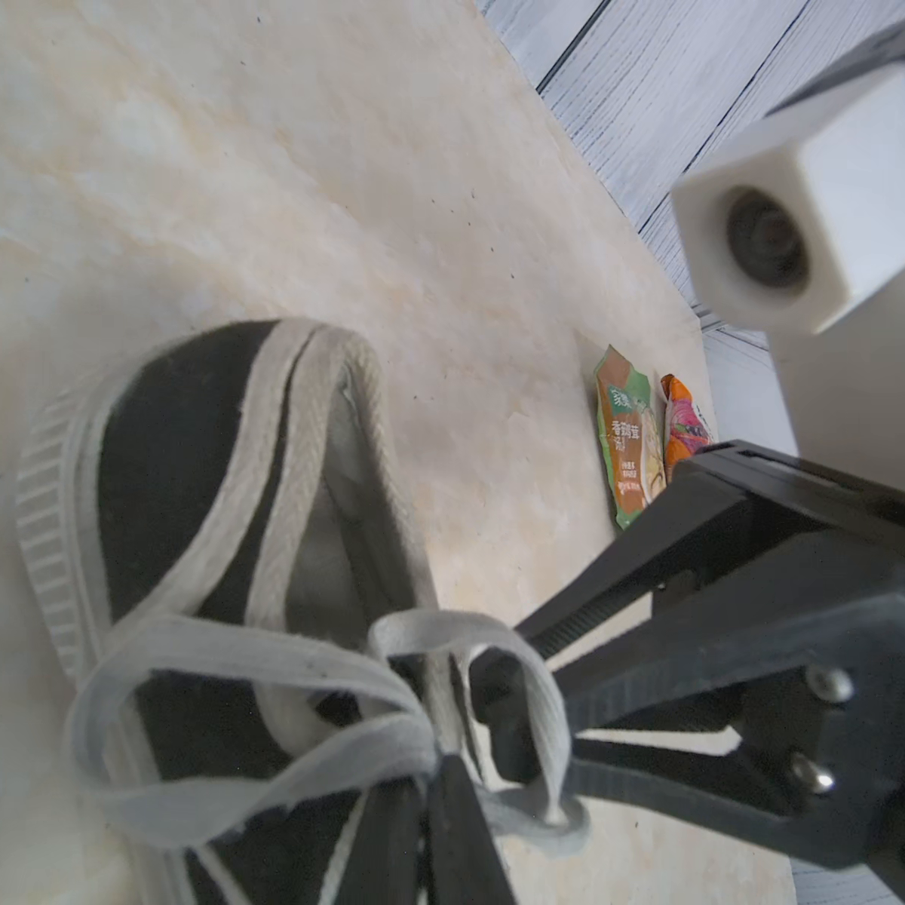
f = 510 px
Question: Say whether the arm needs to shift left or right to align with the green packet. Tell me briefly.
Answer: Right, I think.

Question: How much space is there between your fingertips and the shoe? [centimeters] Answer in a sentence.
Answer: I estimate 4.8 cm.

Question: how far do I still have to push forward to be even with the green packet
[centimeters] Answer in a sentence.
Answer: It's 29.4 cm.

